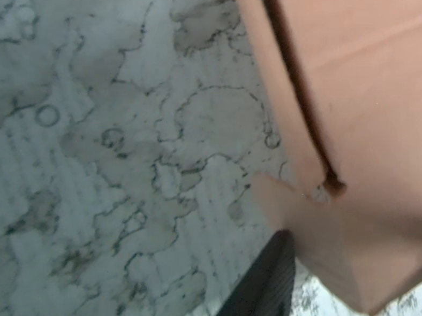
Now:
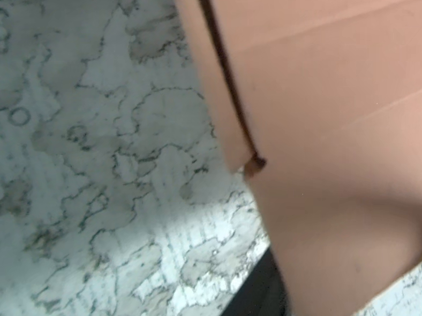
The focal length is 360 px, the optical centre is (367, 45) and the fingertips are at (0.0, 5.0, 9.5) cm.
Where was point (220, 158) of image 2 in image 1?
[277, 173]
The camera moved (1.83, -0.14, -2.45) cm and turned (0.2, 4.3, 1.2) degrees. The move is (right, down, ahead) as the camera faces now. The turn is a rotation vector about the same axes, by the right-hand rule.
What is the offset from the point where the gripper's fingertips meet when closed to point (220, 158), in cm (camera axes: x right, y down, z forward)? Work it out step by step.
Match in image 1: (277, 173)
Lens distortion: small
Without the rotation = (277, 173) rotated by (-0.2, -4.3, -1.2) degrees = (250, 179)
Parallax in x = 250 − 220 = 30 px
Pixels from centre = 250 − 367 = -117 px
Depth = (focal length × move right − pixels from centre × move ahead) ÷ parallax = (360 × 1.83 − (-117) × (-2.45)) ÷ 30 = (658.8 − 286.65) ÷ 30 = 372.15 ÷ 30 = 12.4 cm
Right of the camera ≈ -5.1 cm
Down from the camera ≈ 3.7 cm
From the fingertips = (right, down, depth) − fingertips = (-5.1, 3.7, 12.4) − (0.0, 5.0, 9.5) = (-5.1, -1.3, 2.9) cm
Would closing now pinch that exact spot? no
